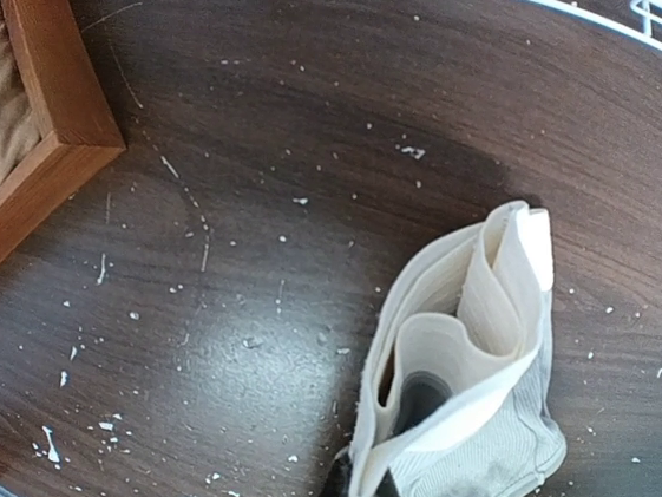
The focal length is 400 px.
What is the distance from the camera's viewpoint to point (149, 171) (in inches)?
6.52

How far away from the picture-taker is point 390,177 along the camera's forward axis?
0.161 m

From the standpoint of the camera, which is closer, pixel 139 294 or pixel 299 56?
pixel 299 56

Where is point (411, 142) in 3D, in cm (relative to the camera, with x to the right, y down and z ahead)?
(3.3, -4.4, 15.8)

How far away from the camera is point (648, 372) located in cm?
17.0

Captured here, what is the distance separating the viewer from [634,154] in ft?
0.493

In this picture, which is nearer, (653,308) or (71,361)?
(653,308)

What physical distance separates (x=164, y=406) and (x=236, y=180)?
0.408ft

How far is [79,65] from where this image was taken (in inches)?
5.71

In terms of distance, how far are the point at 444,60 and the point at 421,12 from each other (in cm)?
2.4

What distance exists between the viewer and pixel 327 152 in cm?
16.0

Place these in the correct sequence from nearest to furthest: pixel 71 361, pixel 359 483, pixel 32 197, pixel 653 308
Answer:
1. pixel 359 483
2. pixel 32 197
3. pixel 653 308
4. pixel 71 361

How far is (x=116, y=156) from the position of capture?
16.4 centimetres

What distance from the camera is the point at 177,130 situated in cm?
16.2

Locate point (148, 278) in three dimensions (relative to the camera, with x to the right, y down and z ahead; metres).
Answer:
(-0.087, 0.013, 0.175)

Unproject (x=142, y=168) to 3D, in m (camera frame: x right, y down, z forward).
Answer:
(-0.086, -0.037, 0.165)

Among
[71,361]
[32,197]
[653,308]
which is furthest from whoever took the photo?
[71,361]

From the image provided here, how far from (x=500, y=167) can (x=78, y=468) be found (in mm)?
309

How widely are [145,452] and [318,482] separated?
0.103 m

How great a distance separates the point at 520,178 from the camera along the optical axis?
15.7cm

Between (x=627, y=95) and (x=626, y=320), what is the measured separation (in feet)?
0.379

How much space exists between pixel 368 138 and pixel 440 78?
41 mm
